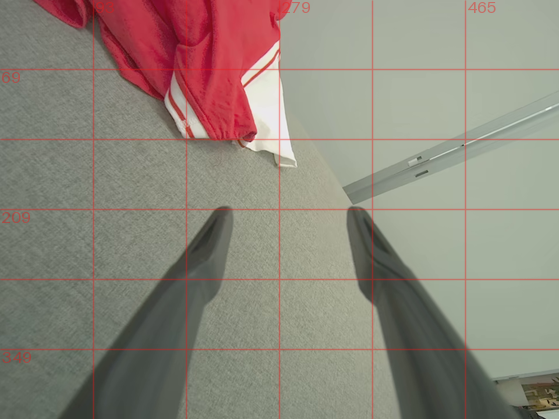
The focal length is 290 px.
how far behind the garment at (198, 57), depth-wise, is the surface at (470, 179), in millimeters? Around 569 millimeters
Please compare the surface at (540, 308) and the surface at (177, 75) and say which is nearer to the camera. The surface at (177, 75)
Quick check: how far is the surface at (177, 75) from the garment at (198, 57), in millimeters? Around 19 millimeters
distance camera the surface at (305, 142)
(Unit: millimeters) Around 432 millimeters
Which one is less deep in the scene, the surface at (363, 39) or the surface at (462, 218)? The surface at (363, 39)
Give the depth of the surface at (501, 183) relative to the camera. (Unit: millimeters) Around 744 millimeters
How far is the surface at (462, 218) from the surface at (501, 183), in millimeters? Around 142 millimeters
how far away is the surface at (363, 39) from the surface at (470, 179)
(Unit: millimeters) Around 470 millimeters
